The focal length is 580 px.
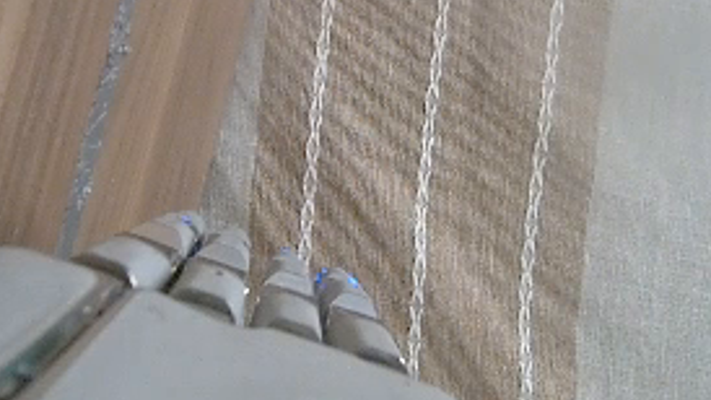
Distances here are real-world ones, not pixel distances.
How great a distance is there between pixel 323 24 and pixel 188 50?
0.19 metres

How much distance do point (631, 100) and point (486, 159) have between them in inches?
5.27

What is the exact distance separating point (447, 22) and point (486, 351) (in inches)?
10.46

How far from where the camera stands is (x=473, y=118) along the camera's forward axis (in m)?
0.50

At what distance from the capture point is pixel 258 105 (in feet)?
1.63

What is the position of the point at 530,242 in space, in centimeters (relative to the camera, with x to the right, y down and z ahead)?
(15.2, 3.4, 50.8)

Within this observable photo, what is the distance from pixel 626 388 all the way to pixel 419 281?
0.20 metres

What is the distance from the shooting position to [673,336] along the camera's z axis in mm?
513

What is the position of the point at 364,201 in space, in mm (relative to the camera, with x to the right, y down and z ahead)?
(8, 0, 501)

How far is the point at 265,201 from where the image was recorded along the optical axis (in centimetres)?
49.7

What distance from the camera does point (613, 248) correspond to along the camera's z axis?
509mm

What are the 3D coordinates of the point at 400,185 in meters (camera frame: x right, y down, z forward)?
(0.039, -0.012, 0.502)

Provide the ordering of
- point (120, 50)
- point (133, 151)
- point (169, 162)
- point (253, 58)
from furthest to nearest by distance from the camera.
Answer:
point (253, 58) > point (169, 162) > point (133, 151) > point (120, 50)

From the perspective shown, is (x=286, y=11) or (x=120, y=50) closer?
(x=120, y=50)

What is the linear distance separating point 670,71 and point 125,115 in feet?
1.48

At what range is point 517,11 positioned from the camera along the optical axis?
0.50 meters

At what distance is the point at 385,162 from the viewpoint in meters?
0.50

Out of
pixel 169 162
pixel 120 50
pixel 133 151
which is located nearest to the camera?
pixel 120 50

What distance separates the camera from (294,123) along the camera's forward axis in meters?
0.50

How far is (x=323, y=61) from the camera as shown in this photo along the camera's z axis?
1.638 feet

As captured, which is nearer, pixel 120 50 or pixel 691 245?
pixel 120 50

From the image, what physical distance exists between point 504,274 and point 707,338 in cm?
18.5
